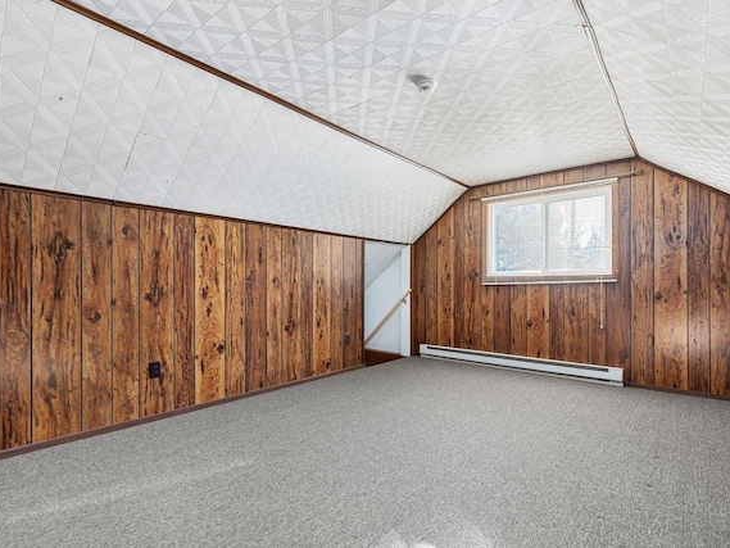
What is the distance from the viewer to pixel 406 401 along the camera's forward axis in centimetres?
300

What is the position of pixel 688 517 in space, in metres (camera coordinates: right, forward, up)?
(1.25, 1.43, -0.94)

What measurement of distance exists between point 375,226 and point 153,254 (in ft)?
7.15

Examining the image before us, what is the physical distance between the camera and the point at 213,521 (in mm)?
1491

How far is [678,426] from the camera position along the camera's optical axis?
234cm

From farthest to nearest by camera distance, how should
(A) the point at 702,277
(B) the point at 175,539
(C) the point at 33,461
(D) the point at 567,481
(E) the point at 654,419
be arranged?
(A) the point at 702,277, (E) the point at 654,419, (C) the point at 33,461, (D) the point at 567,481, (B) the point at 175,539

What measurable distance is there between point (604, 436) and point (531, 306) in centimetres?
187

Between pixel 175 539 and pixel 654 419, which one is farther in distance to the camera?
pixel 654 419

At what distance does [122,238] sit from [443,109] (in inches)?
89.0

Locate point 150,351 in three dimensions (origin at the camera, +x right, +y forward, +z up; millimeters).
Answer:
(-1482, 2731, -534)

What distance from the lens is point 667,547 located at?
4.16 feet

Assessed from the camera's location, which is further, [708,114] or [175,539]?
[708,114]

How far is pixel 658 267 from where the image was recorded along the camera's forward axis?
3.20 m

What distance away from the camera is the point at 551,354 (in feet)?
12.4

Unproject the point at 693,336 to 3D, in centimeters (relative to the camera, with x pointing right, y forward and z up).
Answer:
(272, 304, -52)

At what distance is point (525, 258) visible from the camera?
13.2 feet

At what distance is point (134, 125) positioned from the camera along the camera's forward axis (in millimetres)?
2095

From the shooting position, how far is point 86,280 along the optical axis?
244cm

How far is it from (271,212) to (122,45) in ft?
5.38

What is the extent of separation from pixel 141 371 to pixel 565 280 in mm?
3689

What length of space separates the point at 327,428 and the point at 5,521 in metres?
1.47

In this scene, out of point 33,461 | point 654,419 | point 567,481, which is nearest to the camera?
point 567,481

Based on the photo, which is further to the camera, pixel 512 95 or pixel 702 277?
pixel 702 277
